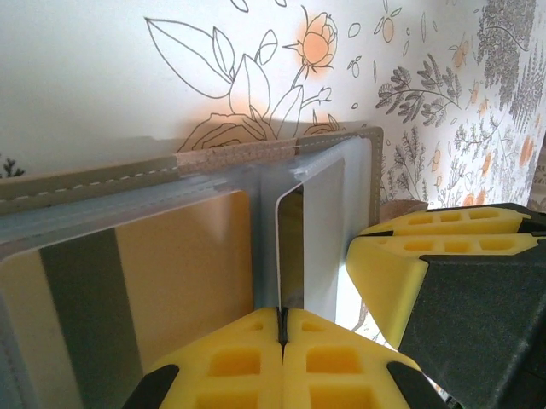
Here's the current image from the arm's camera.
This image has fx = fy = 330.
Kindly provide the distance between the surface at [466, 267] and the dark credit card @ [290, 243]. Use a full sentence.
The direct distance between the surface at [466, 267] and the dark credit card @ [290, 243] works out to 5.3 centimetres.
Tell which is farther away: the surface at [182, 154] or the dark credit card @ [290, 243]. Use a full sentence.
Measured from the camera, the farther of the surface at [182, 154] and the dark credit card @ [290, 243] is the dark credit card @ [290, 243].
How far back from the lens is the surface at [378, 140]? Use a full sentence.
The z-distance from the camera to the surface at [378, 140] is 15.1 centimetres.
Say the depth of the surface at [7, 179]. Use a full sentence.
Looking through the camera, the surface at [7, 179] is about 6.0 centimetres away.
